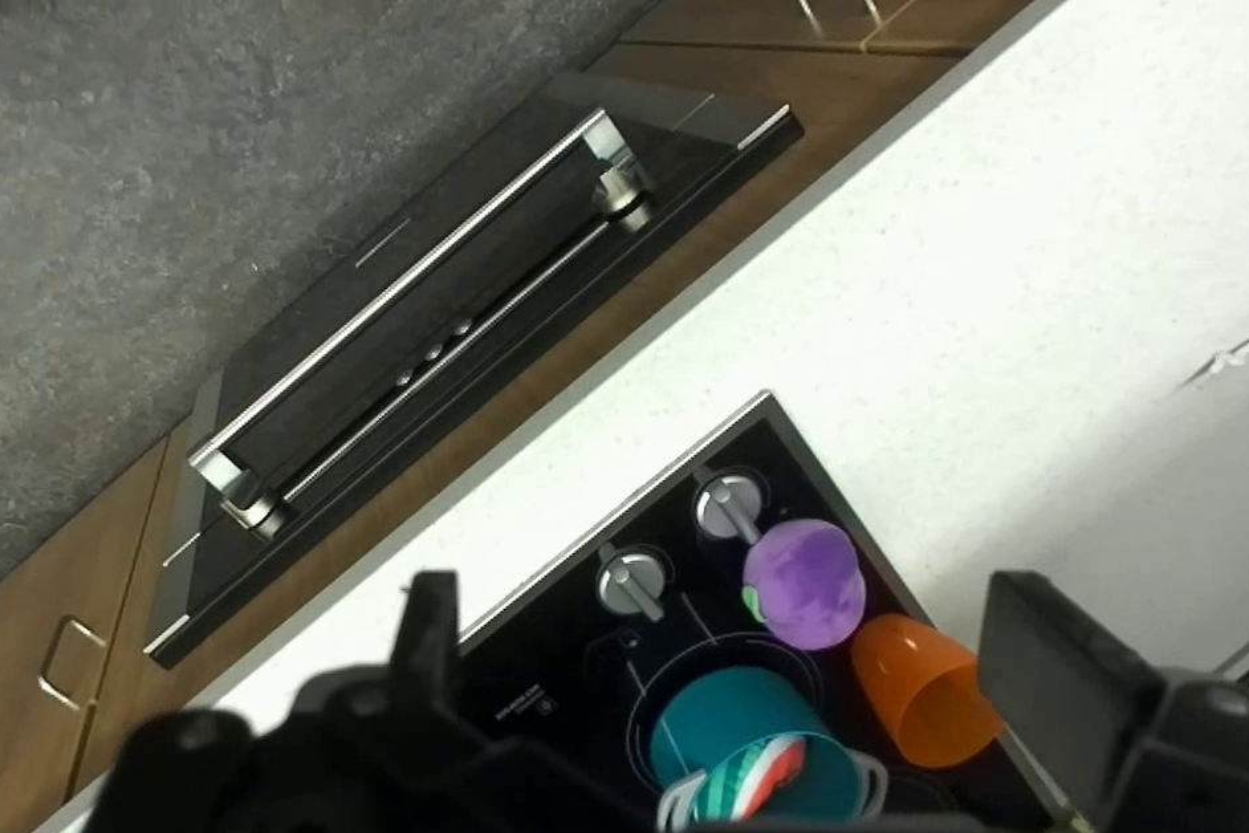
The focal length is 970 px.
Would a 3 cm gap between the fingers be wide enough for the purple ball? Answer in JSON.
Answer:
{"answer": false}
I need the image direction: is the teal pot located at <743, 722> up or down from the purple ball in this shot? Answer in JSON.
Answer:
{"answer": "down"}
